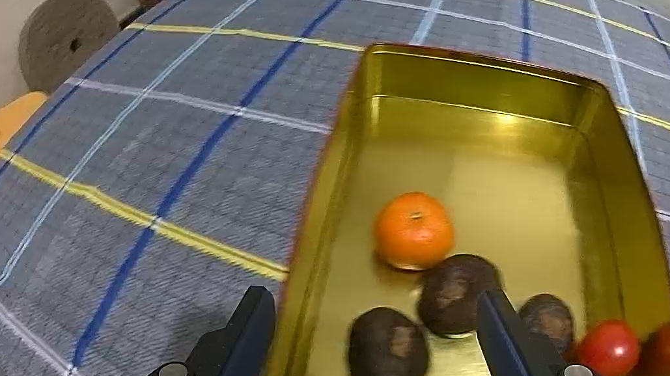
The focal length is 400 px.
**A pointer held at the dark wrinkled fruit located at (x=388, y=343) should indicate the red tomato located at (x=608, y=349). Which way in the image does it aim horizontally, right or left?
(1) left (2) right**
2

**Assuming the lens faces south, is the dark wrinkled fruit located at (x=388, y=343) east or west of the red tomato located at (x=608, y=349)?
(1) west (2) east**
2

**If this image loads line by line from the top down, which of the orange located at (x=413, y=226) or the dark wrinkled fruit located at (x=388, y=343) appears on screen first?
(1) the orange (2) the dark wrinkled fruit**
1

